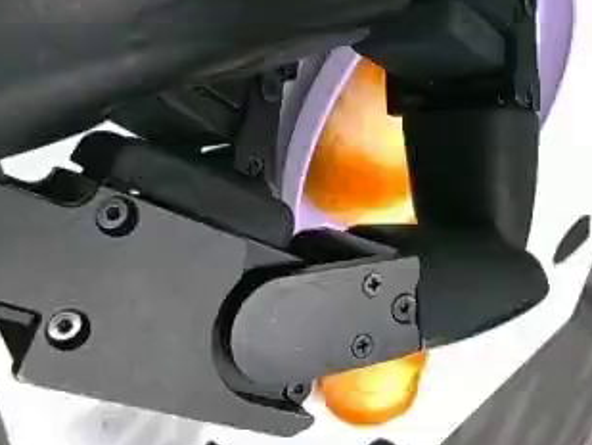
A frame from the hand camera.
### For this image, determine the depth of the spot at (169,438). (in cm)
about 38.4cm

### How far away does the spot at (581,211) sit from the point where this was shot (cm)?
about 65.6cm

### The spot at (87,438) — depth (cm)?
about 33.6cm

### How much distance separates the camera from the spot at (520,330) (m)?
about 0.722m

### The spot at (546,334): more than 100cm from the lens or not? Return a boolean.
false

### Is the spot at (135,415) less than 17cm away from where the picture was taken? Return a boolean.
false

